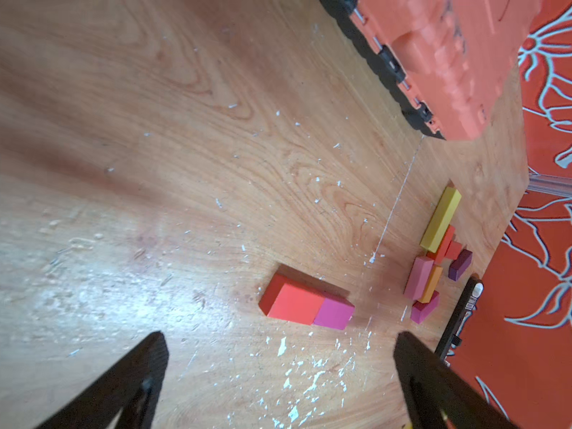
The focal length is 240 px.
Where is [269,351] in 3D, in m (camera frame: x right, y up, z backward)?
(-0.016, -0.121, -0.231)

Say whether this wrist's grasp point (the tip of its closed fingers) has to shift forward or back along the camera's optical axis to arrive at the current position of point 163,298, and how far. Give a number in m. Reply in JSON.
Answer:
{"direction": "forward", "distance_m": 0.057}

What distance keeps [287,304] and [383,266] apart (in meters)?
0.17

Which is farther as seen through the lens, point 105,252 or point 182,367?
point 182,367

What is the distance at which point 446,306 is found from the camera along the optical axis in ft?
1.73

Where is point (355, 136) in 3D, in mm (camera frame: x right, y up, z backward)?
(61, 65, -214)

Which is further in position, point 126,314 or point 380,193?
point 380,193

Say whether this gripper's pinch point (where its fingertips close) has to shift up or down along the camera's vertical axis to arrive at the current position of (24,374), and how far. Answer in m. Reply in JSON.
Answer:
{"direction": "down", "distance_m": 0.029}

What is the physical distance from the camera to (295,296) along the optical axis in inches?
8.17

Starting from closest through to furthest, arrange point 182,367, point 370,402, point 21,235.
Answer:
point 21,235, point 182,367, point 370,402

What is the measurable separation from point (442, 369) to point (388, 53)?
0.558 feet

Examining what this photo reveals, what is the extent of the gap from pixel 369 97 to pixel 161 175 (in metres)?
0.18

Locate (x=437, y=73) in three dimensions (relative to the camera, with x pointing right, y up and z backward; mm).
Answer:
(104, 92, -166)

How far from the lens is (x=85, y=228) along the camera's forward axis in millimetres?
119

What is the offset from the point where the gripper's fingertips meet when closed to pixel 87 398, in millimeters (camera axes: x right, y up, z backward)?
(-50, 2, 33)

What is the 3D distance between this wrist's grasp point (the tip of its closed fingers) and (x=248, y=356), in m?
0.14

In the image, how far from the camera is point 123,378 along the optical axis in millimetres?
72

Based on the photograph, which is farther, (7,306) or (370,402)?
(370,402)

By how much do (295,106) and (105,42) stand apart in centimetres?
10.9

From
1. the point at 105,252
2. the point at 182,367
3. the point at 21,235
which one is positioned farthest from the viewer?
the point at 182,367

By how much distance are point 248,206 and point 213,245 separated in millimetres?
35

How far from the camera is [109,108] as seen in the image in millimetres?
110

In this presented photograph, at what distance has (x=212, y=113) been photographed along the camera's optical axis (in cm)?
13.8

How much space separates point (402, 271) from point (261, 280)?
239mm

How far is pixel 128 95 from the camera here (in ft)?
0.37

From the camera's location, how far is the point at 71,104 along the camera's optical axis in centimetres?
10.2

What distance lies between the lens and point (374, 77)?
20.6cm
